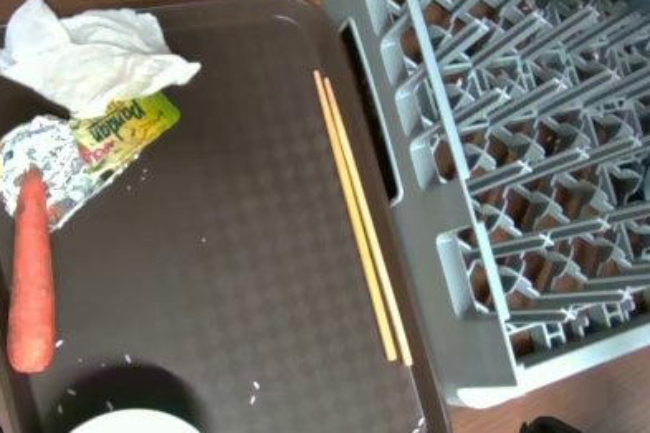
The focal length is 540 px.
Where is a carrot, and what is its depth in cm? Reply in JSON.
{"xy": [32, 316], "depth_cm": 33.7}
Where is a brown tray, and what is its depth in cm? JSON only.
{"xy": [212, 288], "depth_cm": 39.3}
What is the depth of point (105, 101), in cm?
37.0
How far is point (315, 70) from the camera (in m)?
0.435
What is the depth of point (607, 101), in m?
0.490
